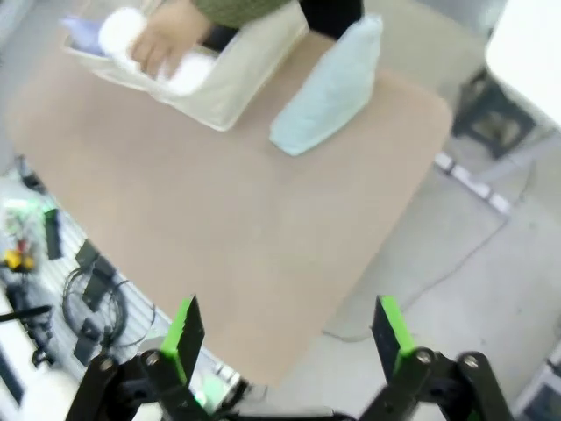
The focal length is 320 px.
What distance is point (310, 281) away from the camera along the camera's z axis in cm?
50.2

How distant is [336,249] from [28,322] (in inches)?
40.97

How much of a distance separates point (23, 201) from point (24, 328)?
0.441 m

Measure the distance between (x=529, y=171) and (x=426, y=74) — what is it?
2.381 feet

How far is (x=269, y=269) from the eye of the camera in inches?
20.33

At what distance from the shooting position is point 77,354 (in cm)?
73.5

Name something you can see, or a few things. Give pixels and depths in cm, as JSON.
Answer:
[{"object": "bare table", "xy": [220, 220], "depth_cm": 54.0}, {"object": "pale teal cone-folded towel", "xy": [330, 96], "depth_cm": 41.4}]

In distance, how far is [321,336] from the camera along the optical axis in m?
1.380

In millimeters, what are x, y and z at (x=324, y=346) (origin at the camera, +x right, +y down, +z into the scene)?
(200, 581, 1372)

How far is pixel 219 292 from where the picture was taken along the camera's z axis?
1.740 feet

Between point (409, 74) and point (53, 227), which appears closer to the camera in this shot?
point (53, 227)

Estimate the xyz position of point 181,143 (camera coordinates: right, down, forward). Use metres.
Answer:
(-0.189, -0.143, 0.569)

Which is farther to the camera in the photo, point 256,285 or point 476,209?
point 476,209

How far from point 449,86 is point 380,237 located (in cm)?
130.7

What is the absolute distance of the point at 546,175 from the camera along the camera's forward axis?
47.84 inches

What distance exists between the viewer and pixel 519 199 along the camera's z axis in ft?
4.075

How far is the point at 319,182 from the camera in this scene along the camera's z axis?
51.1cm

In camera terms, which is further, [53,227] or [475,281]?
[475,281]
